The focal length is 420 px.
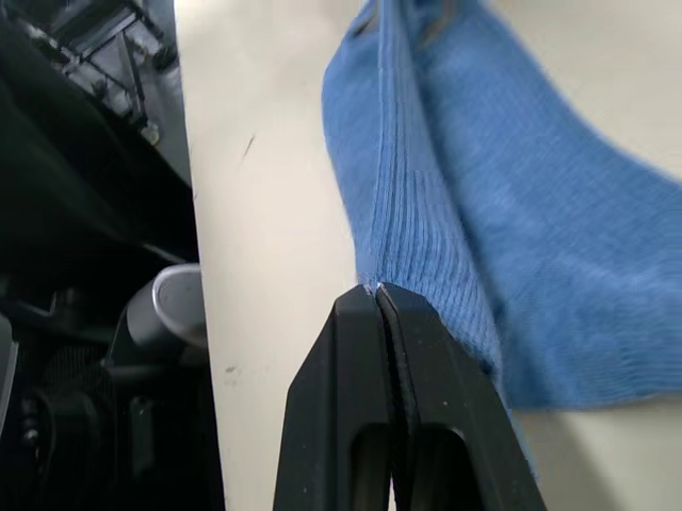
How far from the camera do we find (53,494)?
8.66 inches

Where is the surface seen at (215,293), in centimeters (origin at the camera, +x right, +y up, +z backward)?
(-6.2, -1.9, -20.7)

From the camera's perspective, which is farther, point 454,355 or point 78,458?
point 78,458

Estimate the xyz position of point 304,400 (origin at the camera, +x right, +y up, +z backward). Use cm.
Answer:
(-0.6, -2.2, -6.4)

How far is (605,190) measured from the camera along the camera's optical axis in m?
0.136

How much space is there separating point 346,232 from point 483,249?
6.5cm

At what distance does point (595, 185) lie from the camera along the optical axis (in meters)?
0.138

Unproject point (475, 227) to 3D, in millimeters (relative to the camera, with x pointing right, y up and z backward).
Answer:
(47, 10, -146)

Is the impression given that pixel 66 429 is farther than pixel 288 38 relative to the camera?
No

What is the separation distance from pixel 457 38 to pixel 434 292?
0.471ft

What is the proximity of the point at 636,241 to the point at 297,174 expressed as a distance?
0.152m

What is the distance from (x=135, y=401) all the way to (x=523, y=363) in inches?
10.20

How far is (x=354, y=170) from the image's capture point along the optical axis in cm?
18.1

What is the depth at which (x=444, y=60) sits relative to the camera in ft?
0.636

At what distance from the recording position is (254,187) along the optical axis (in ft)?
0.758

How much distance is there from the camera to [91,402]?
26.3 cm

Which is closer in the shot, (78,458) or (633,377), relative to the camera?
(633,377)

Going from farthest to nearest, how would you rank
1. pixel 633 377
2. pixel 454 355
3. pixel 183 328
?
pixel 183 328 > pixel 633 377 > pixel 454 355

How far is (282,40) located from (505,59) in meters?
0.168

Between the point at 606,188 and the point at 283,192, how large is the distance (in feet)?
0.473

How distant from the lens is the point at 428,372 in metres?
0.064

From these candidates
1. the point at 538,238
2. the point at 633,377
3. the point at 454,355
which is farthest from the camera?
the point at 538,238

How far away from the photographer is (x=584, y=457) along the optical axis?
11.4 cm
